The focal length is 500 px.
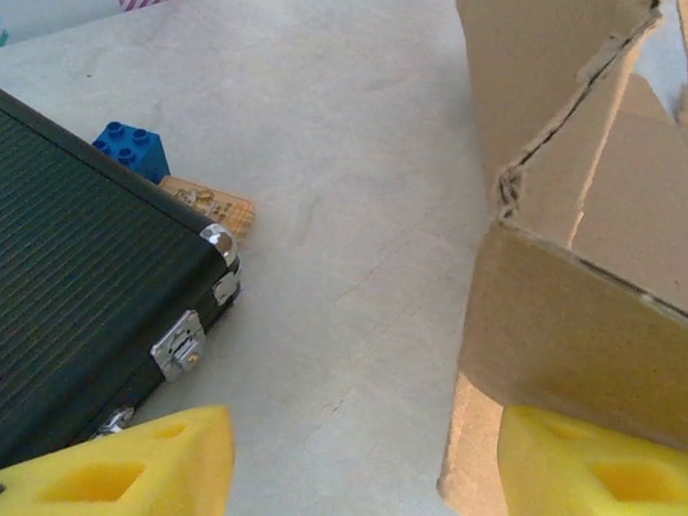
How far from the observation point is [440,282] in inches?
12.17

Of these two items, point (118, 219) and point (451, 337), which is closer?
point (118, 219)

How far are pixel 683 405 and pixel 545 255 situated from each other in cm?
3.0

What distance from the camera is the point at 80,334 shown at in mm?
204

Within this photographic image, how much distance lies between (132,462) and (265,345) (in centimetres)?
20.7

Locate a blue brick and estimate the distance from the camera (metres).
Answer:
[130, 149], 0.288 metres

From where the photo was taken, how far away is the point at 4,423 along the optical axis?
18.6 centimetres

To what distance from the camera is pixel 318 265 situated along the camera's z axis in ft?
1.010

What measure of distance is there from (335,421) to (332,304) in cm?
6.7

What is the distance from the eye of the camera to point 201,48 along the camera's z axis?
40.8 centimetres

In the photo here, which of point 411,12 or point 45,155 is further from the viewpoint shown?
point 411,12

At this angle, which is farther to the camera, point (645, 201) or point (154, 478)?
point (645, 201)

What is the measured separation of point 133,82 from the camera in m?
0.378

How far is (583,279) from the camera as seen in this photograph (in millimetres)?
68

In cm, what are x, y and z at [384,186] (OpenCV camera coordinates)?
(2.9, -5.0, 34.6)

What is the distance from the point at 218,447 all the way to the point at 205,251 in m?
0.154

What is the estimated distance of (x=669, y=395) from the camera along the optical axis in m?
0.071

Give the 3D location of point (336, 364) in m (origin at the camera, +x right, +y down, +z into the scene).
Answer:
(-0.004, 0.058, 0.275)
